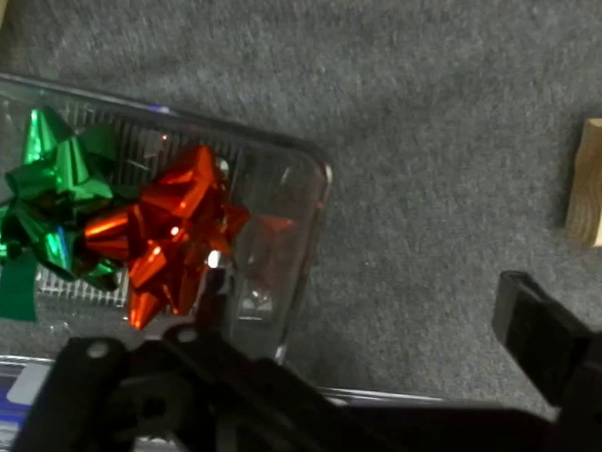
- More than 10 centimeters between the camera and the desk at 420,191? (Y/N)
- Y
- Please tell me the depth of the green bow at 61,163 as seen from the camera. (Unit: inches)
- 6 inches
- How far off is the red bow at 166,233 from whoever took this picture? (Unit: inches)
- 6 inches
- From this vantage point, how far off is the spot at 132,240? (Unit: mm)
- 146 millimeters
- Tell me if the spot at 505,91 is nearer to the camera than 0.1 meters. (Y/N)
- N
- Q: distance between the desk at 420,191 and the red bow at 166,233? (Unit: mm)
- 117 millimeters
